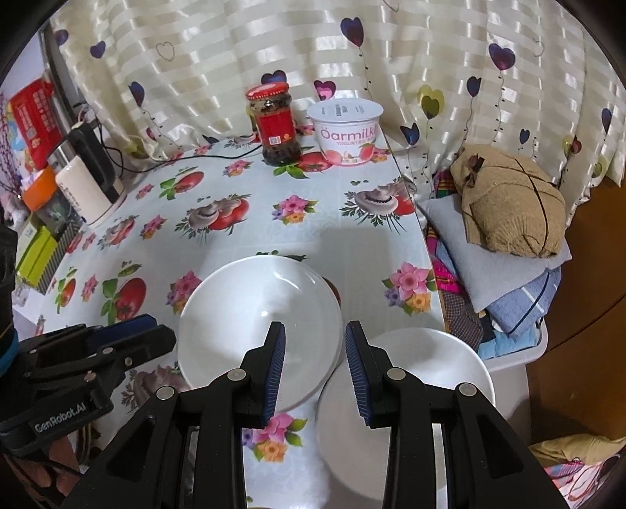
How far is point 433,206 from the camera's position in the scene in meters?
0.48

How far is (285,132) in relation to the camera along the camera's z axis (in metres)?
0.33

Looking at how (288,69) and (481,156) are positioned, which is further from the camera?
(481,156)

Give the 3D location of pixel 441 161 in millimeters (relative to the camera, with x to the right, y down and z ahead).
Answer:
(295, -240, 457)

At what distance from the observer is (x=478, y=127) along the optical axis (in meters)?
0.38

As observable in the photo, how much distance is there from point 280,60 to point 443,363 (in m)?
0.48

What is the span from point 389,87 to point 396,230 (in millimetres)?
252

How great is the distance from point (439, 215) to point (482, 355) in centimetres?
33.9

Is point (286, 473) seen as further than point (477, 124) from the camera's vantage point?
No

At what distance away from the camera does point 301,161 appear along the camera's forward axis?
374mm

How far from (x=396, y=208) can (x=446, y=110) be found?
29.2 cm

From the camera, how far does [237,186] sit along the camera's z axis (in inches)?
14.05

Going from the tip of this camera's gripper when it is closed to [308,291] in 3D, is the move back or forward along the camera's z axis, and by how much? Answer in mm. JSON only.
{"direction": "forward", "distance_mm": 31}

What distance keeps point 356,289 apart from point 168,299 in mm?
215

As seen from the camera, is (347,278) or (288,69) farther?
(288,69)

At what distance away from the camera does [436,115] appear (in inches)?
14.57

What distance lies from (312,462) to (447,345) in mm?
135

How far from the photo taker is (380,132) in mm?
380

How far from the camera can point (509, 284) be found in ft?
1.18

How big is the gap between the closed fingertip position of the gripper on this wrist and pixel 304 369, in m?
0.03

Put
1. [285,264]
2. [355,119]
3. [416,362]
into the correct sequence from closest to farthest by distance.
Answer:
1. [416,362]
2. [285,264]
3. [355,119]

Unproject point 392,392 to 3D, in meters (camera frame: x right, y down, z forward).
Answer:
(0.027, 0.043, 0.071)

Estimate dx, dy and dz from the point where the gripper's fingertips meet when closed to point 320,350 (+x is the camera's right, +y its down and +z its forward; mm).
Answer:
(4, 14, 10)

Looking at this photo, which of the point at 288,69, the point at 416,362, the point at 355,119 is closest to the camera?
the point at 416,362

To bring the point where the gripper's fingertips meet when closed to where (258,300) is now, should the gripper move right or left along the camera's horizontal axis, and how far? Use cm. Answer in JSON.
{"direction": "left", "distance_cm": 4.1}

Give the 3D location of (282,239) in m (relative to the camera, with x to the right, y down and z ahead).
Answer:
(-0.035, -0.031, 0.276)

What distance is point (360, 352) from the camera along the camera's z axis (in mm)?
93
